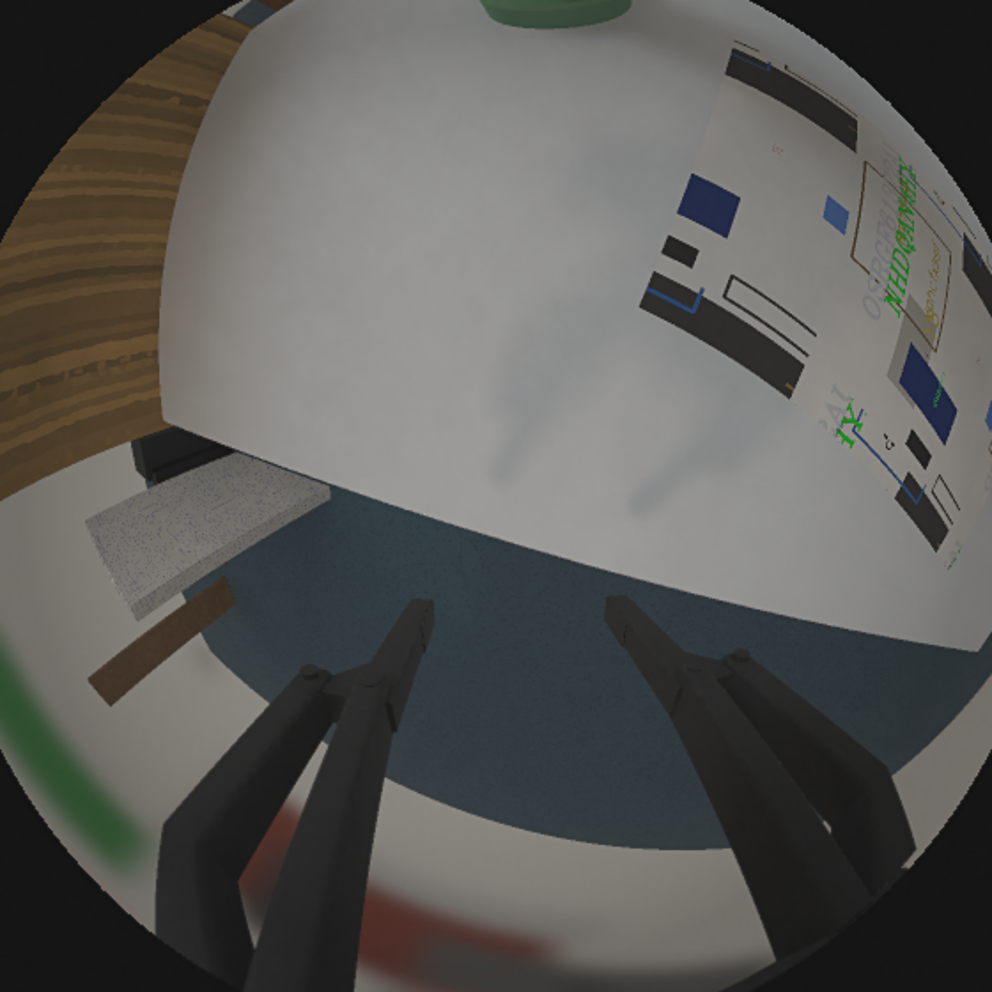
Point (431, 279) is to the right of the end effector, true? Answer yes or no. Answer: No.
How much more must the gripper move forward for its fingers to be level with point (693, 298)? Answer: 1.0 centimeters.
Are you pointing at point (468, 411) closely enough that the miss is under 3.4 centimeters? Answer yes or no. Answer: No.
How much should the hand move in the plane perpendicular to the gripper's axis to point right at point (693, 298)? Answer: Right by 7.3 centimeters / up by 12.1 centimeters.
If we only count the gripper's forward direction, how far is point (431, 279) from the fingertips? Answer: 4.5 centimeters.
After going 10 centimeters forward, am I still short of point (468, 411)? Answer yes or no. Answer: No.
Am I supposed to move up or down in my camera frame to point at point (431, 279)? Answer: Up.
